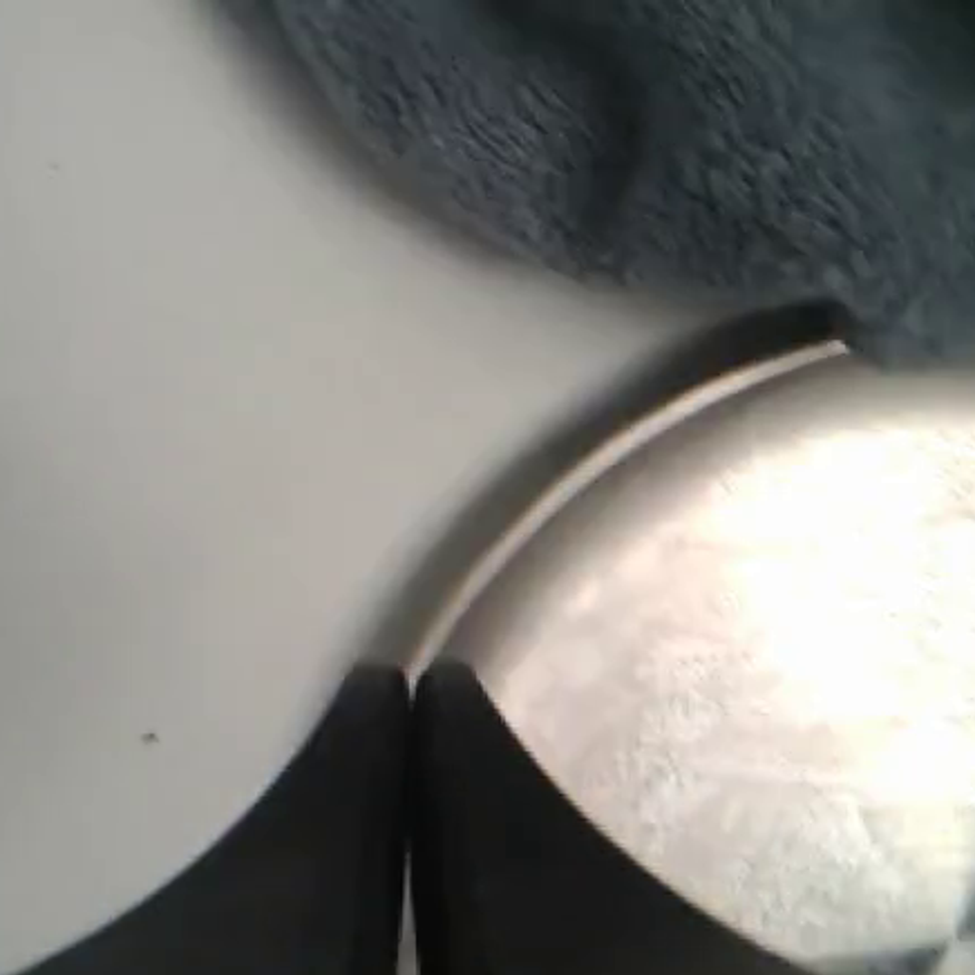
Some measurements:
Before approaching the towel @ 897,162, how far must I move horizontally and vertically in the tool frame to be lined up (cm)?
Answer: right: 7.1 centimetres and up: 6.2 centimetres
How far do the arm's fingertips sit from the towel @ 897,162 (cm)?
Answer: 11.5 centimetres
